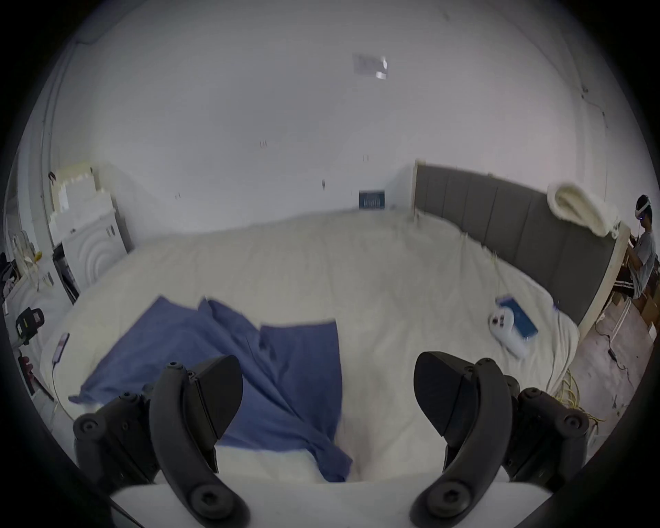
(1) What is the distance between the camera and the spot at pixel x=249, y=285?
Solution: 54.7 centimeters
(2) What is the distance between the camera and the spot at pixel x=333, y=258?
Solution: 65.7 centimeters
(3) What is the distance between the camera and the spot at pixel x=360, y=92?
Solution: 86.1 centimeters
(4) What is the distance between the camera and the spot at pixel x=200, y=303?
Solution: 46.4 centimeters
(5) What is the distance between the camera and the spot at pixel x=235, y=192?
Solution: 105.8 centimeters
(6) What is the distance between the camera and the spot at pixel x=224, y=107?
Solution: 78.8 centimeters
